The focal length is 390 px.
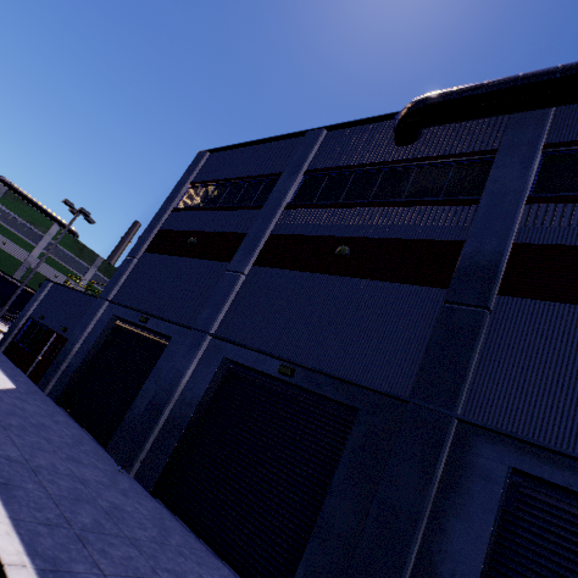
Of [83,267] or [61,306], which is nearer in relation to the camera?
[61,306]

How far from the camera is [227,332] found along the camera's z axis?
13.1m

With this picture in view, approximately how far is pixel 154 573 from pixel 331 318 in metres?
7.09

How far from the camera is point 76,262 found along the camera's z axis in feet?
187

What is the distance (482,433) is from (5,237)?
196ft

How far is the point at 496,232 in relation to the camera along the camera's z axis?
9.93m

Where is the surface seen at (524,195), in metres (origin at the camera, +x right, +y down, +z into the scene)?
(5.79, -2.32, 10.16)

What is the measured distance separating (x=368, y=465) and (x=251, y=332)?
5443 mm

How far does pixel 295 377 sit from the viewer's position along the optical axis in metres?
10.7

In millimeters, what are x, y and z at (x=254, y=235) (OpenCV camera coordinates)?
(-1388, -2051, 14962)

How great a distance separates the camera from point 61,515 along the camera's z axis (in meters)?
6.70

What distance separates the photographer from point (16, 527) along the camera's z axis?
5.55 m

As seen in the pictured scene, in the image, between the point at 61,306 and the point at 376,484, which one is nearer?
the point at 376,484

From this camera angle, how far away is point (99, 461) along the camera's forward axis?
36.6 feet

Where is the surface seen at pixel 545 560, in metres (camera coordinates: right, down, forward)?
(4.18, 4.46, 6.81)

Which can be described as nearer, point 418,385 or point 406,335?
point 418,385

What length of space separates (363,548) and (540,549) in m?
2.92

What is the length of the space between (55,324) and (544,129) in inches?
879

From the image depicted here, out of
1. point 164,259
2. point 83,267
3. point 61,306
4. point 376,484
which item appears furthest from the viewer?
point 83,267

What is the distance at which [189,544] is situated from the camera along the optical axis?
28.8 feet

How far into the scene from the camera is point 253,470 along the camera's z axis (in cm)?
1022

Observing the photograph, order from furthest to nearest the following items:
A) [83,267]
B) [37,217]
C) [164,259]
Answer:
[83,267]
[37,217]
[164,259]

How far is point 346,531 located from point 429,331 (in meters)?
4.73
